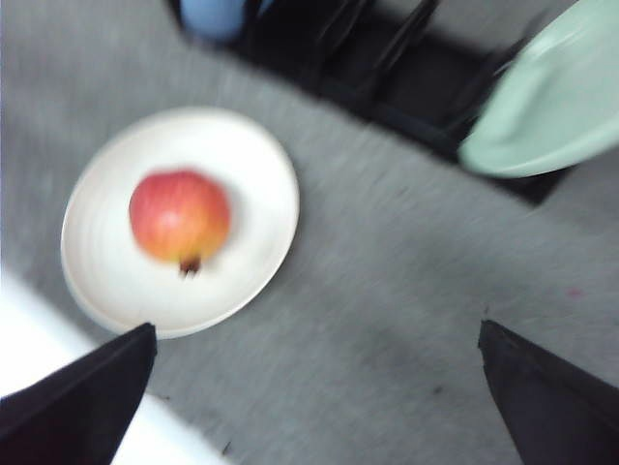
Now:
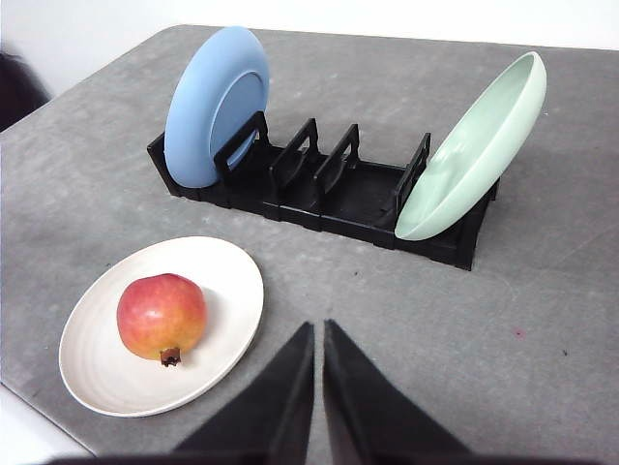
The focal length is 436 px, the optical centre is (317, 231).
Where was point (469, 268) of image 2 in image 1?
[537, 205]
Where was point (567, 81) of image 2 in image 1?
out of view
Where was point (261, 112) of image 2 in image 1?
out of view
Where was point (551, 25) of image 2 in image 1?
out of view
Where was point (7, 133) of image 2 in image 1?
out of view
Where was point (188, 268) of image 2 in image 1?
[208, 156]
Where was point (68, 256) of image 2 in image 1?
[57, 110]
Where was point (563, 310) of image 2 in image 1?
out of view
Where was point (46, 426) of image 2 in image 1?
[58, 320]
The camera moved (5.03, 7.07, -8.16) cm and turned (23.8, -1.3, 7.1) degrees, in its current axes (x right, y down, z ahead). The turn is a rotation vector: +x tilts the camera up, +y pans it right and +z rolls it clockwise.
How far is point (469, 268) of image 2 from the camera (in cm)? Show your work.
Match in image 1: (537, 205)
Lens distortion: small
With the camera's turn undone = (537, 205) rotated by (-23.8, 1.3, -7.1) degrees = (568, 363)
Disparity in x = 568 - 469 = 99 px
Pixels from centre = 568 - 317 = 251 px
Depth = (focal length * move right - pixels from centre * move ahead) / disparity = (436 * 5.03 - 251 * (-8.16)) / 99 = (2193.08 - (-2048.16)) / 99 = 4241.24 / 99 = 42.8 cm
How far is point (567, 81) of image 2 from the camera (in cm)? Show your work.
Match in image 1: out of view, so can't triangulate
Depth: about 62.1 cm
